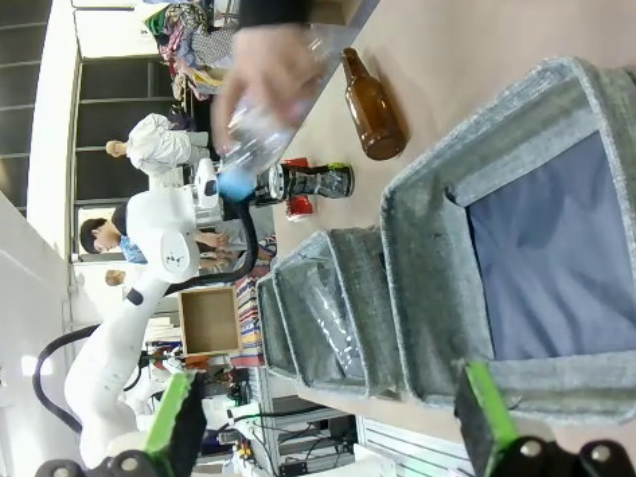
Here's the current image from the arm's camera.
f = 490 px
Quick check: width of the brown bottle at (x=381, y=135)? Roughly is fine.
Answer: Roughly 5 cm.
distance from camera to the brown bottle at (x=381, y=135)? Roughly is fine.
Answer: About 59 cm from the camera.
